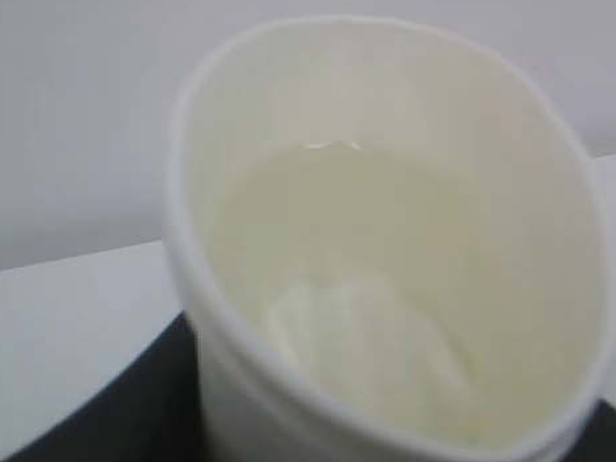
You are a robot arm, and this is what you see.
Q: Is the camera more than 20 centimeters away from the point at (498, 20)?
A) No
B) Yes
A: B)
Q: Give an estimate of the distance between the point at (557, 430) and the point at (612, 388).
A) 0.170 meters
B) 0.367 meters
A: A)
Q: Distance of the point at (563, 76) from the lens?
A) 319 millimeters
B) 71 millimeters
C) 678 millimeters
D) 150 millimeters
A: A)
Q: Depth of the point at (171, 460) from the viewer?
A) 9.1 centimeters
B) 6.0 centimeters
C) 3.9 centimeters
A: A)
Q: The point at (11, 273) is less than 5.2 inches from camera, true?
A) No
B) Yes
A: A)
